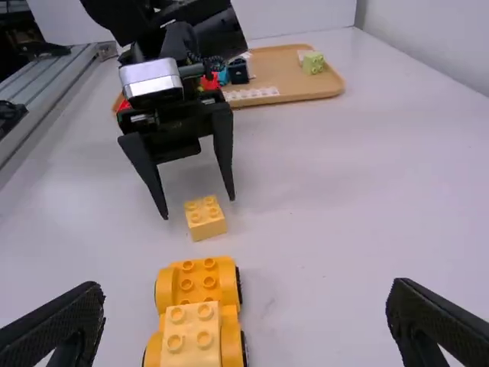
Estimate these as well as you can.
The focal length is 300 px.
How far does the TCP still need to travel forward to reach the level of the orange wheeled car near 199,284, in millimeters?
That'd be 89mm.
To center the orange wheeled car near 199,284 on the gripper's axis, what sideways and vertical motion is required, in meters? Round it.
It's 0.03m to the left and 0.08m down in the gripper's frame.
